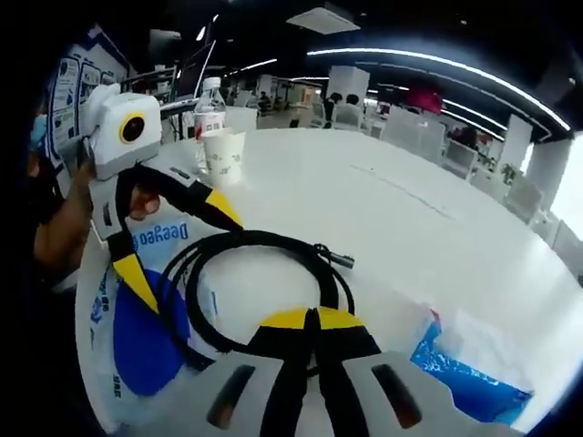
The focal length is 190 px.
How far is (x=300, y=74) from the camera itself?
165.76 inches

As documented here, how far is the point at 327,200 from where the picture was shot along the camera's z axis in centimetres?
29.4

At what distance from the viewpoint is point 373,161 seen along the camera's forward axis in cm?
52.9

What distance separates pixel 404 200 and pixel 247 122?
2049 millimetres

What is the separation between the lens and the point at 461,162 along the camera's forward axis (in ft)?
6.00

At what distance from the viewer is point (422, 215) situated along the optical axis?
30.6 cm

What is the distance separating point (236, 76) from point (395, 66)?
432.4cm

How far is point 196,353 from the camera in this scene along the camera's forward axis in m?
0.08

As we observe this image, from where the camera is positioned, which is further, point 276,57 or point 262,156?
point 276,57

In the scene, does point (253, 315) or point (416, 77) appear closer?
point (253, 315)

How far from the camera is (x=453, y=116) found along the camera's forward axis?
10.966 ft

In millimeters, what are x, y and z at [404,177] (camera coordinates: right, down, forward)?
(248, -119, 466)

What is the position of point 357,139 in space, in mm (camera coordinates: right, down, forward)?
(218, -384, 835)

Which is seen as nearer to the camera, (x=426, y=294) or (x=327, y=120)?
(x=426, y=294)

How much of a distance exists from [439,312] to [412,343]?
51mm

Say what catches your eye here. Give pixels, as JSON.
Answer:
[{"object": "cable", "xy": [260, 282]}]

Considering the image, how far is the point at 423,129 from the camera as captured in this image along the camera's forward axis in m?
1.13

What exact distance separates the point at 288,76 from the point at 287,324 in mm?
5842
